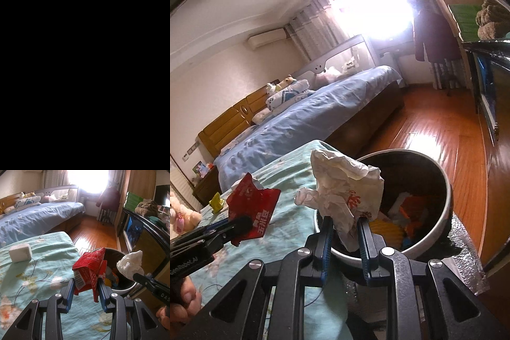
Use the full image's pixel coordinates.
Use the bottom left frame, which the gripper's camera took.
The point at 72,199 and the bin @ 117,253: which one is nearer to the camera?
The bin @ 117,253.
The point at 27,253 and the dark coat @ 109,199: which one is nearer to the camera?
The point at 27,253.
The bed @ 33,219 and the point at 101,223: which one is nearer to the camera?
The bed @ 33,219.
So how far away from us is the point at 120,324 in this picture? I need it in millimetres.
About 37 millimetres.
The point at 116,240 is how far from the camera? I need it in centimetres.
About 139.3 centimetres.
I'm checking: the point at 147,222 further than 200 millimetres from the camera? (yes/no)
Yes.
